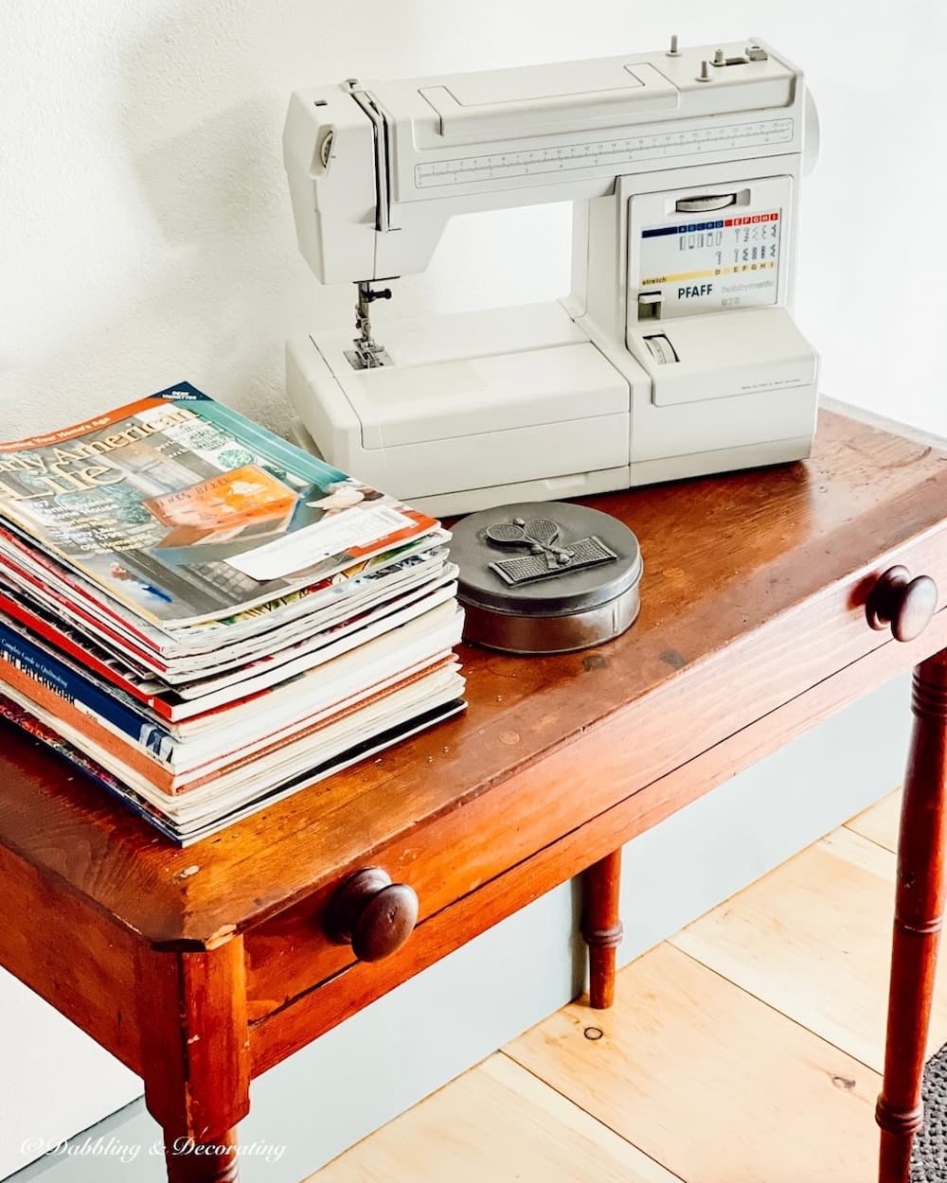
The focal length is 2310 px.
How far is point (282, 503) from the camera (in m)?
1.390
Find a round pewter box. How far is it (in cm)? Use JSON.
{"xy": [545, 577], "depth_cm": 147.6}
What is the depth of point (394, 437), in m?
1.572
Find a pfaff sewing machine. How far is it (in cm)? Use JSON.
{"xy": [629, 308], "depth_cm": 167.8}
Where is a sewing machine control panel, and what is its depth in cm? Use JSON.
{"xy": [708, 249], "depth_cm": 168.5}
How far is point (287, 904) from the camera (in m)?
1.261
